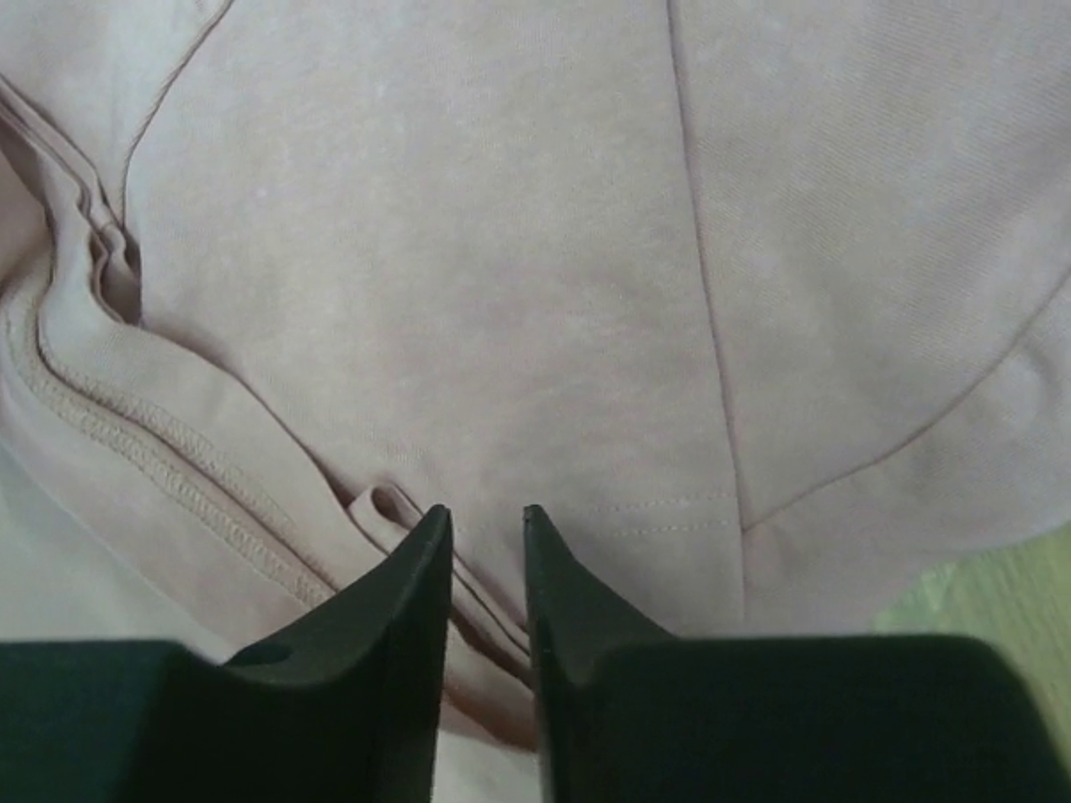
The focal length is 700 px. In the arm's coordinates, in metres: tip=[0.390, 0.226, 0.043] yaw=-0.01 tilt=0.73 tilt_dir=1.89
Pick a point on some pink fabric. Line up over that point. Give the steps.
Pink fabric: at (695, 276)
Spot straight below the gripper: (514, 493)
Gap right in the picture ≈ 0.041 m
Gap up in the picture ≈ 0.051 m
Picture right, in the arm's axes = (cos(yaw), sin(yaw)) = (cos(-0.01), sin(-0.01)) = (1.000, -0.010)
Picture up, in the arm's axes = (-sin(yaw), cos(yaw)) = (0.010, 1.000)
Move = gap right × picture right + gap up × picture up = 0.041 × (1.000, -0.010) + 0.051 × (0.010, 1.000) = (0.042, 0.051) m
Goal = tip + move = (0.390, 0.226) + (0.042, 0.051) = (0.432, 0.277) m
Distance to move = √(0.042² + 0.051²) = 0.066 m
Lined up before moving (within 0.02 m)? 0.066 ≥ 0.02, so no
